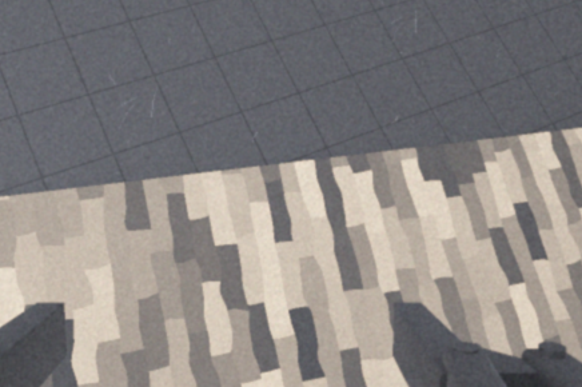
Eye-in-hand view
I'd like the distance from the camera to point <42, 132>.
304 mm

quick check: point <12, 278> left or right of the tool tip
left

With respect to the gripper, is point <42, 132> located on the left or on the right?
left

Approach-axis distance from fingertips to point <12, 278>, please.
134 mm

